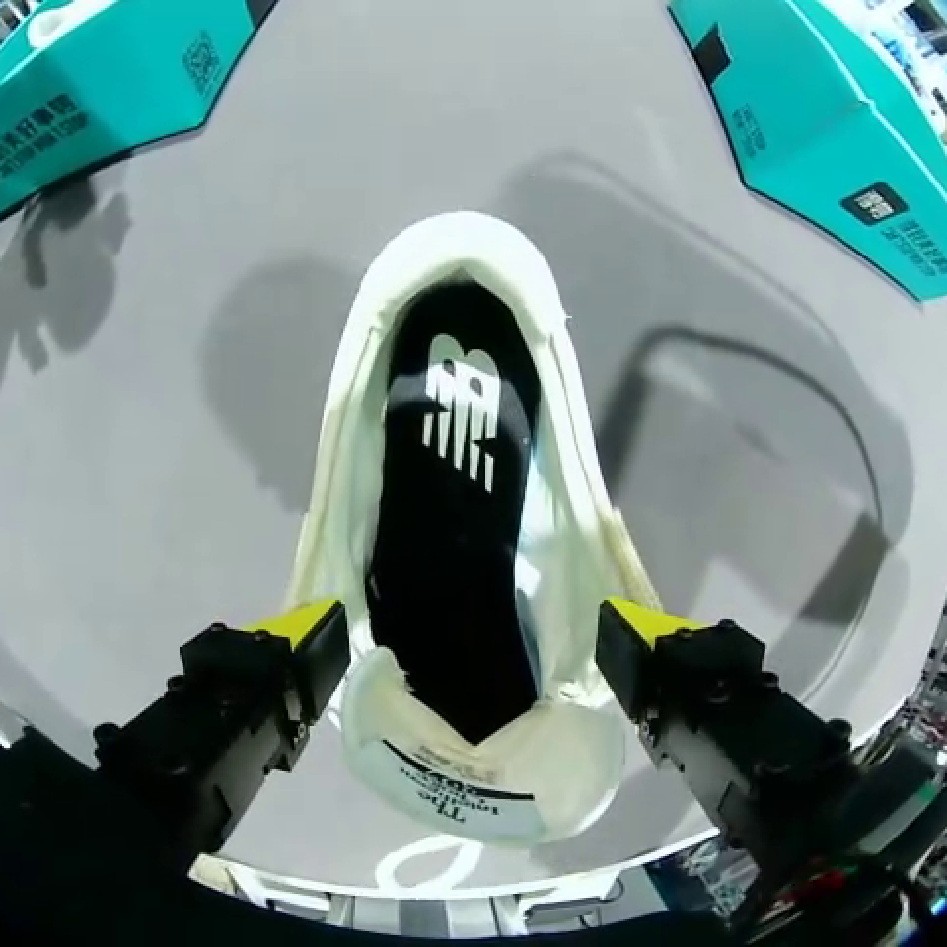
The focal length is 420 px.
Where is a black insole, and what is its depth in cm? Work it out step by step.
Location: (454, 476)
Edges: (379, 512), (521, 512)
Span in pixels = 521 − 379 = 142 px
Actual span ≈ 5.5 cm
Distance from the camera = focal length × actual span / span in pixels = 420 × 5.5 / 142 = 16.3 cm
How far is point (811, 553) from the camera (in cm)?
24.0
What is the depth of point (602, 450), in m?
0.21
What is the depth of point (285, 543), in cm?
19.8
